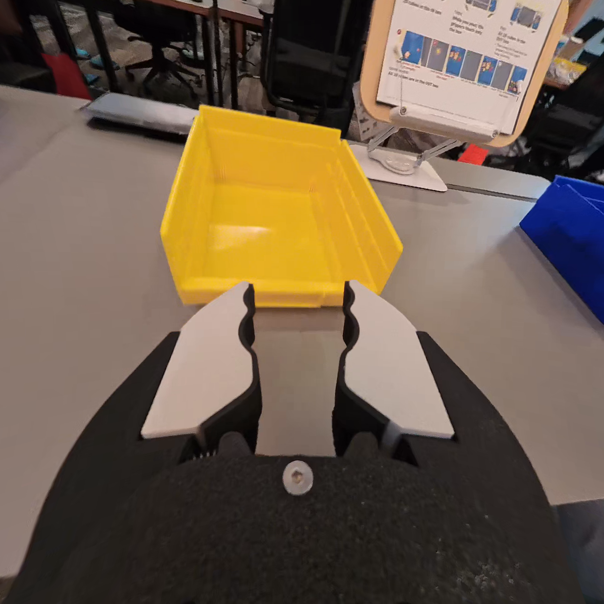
Prompt: I'd like the distance from the camera to the stand at [457, 74].
1. 27.2 centimeters 2. 43.5 centimeters 3. 69.7 centimeters
Response: 2

Prompt: I want to know how far pixel [253, 185] is from the camera.
1. 44.2 centimeters 2. 23.5 centimeters
Response: 1

Prompt: From pixel [24, 347], how far is the stand at [457, 74]?
1. 110.3 centimeters 2. 69.9 centimeters 3. 28.1 centimeters 4. 44.4 centimeters
Response: 2

Prompt: How far off is pixel [464, 19] from whoever took this picture?
1. 10.9 centimeters 2. 5.6 centimeters 3. 21.1 centimeters 4. 40.8 centimeters
Response: 4

Prompt: Check which of pixel [586, 169] and pixel [431, 532] is farther from the camera.
1. pixel [586, 169] 2. pixel [431, 532]
Response: 1

Prompt: How long would a straight line from pixel [464, 19] to pixel [253, 185] be?
1. 68.1 centimeters 2. 43.0 centimeters
Response: 2

Prompt: Work out how far pixel [24, 347] is from the camera's viewpoint.
1. 48.2 centimeters 2. 22.0 centimeters 3. 105.8 centimeters
Response: 2

Prompt: Is the camera more than 110 centimeters away from pixel [551, 175]?
1. No 2. Yes
Response: 2

